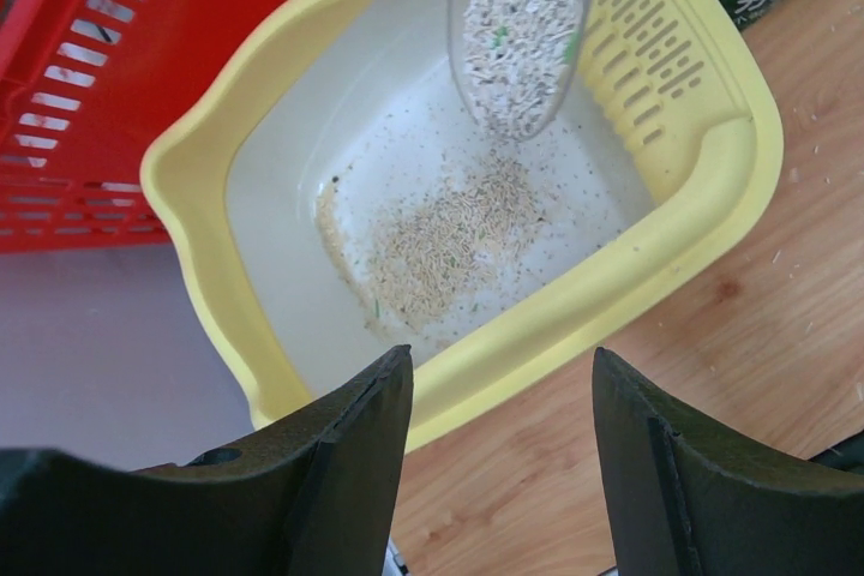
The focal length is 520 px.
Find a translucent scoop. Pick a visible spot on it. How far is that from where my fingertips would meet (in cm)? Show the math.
Where the fingertips would meet: pixel (501, 354), depth ≈ 14.9 cm
Translucent scoop: pixel (513, 36), depth ≈ 20.1 cm
Forward = object depth - fingertip depth = 20.1 - 14.9 = 5.2 cm
Right of the fingertips ≈ 0.4 cm
Down from the fingertips ≈ -11.7 cm
Total distance = √(forward² + right² + down²) = √(5.2² + 0.4² + (-11.7)²) = 12.8 cm
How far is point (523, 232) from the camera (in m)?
0.396
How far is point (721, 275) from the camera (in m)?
0.347
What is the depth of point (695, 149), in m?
0.262
